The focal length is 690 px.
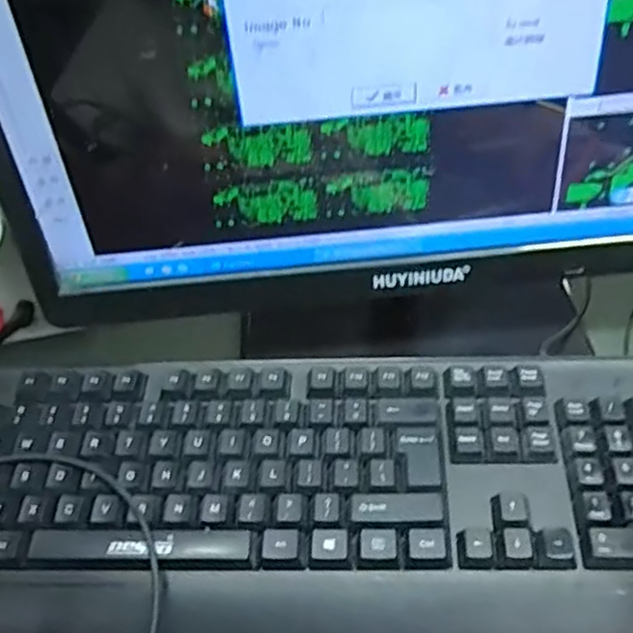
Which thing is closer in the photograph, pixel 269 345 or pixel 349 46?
pixel 349 46

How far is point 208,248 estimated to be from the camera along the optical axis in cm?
39.5

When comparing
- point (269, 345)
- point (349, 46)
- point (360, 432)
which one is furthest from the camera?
point (269, 345)

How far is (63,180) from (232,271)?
10.0cm

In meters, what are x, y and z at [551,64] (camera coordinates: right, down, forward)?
(0.115, -0.123, 0.344)

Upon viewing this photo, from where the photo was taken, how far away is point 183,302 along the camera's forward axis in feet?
1.476

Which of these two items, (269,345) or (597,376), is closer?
(597,376)

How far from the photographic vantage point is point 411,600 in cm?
33.1

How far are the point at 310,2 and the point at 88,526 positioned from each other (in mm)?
277

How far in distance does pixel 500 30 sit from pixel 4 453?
13.23 inches

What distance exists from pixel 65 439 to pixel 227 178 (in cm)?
16.8

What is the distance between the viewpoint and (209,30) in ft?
1.083

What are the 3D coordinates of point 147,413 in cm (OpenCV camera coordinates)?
(-9.6, 5.6, 39.4)

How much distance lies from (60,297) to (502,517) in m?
0.274

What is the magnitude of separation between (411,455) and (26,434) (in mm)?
215

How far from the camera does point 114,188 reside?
2.151 ft

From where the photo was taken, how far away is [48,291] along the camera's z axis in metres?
0.411

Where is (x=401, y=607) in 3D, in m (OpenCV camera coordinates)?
(0.042, 0.144, 0.331)

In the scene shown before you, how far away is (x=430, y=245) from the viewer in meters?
0.399

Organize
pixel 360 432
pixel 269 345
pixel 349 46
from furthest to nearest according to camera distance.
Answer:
pixel 269 345 > pixel 360 432 > pixel 349 46

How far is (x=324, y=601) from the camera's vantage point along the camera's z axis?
0.333 m

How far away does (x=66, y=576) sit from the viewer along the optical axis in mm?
348

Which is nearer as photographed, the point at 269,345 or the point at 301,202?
the point at 301,202
